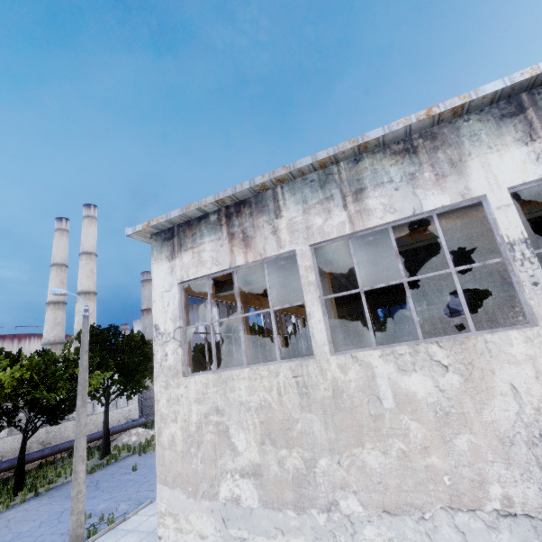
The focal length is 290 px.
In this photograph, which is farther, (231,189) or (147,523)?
(147,523)

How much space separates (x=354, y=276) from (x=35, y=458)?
26.9 metres

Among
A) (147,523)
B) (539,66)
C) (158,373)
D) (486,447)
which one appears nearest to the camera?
(486,447)

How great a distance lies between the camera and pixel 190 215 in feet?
28.3

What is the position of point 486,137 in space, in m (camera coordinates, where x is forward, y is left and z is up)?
(5.86, -4.46, 2.77)

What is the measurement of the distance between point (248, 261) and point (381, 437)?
489 centimetres

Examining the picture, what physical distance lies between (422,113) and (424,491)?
7387 millimetres

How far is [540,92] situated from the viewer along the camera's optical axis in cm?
562

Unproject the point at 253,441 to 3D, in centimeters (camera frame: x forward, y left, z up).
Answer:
(663, 40, -390)

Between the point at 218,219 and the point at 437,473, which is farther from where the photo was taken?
the point at 218,219

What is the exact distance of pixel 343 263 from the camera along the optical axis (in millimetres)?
9720

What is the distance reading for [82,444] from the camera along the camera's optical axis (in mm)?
11693

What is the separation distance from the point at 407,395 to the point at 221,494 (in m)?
4.82

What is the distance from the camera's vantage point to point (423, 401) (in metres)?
5.41

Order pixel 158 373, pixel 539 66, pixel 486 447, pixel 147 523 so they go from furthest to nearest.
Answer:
pixel 147 523
pixel 158 373
pixel 539 66
pixel 486 447

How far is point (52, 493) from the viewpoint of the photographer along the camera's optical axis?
54.8 feet

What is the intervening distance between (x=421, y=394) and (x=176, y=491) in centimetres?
628

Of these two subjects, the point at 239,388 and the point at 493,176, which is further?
the point at 239,388

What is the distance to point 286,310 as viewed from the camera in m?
18.2

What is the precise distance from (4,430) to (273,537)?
32272mm

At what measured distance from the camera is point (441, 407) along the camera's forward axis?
528 cm

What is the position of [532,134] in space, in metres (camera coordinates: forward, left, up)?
(5.53, -5.12, 2.68)

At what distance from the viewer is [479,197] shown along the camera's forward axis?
19.0 feet
